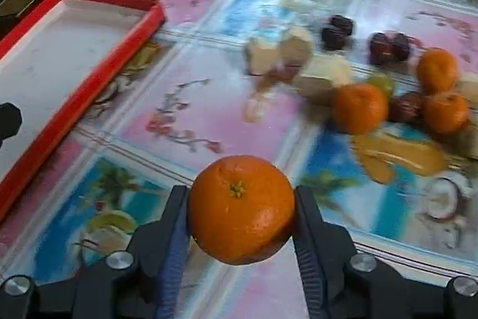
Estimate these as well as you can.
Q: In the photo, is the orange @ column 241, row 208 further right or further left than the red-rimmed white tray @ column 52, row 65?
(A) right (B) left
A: A
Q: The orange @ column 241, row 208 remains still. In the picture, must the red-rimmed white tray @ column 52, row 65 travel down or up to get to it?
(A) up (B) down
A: B
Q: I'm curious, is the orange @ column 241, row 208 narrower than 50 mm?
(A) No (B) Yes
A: B
